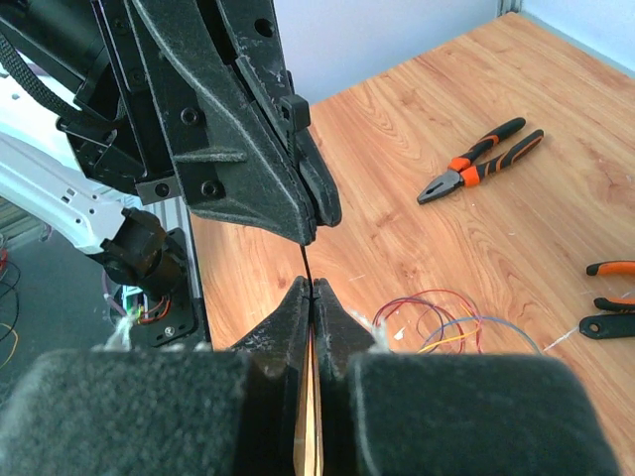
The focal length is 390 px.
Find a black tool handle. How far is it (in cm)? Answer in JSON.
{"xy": [605, 326], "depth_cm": 38.7}
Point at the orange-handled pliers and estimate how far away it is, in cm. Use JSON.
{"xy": [461, 174], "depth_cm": 53.0}
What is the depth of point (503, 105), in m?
0.605
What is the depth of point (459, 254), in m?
0.485
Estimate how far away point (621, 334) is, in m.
0.379
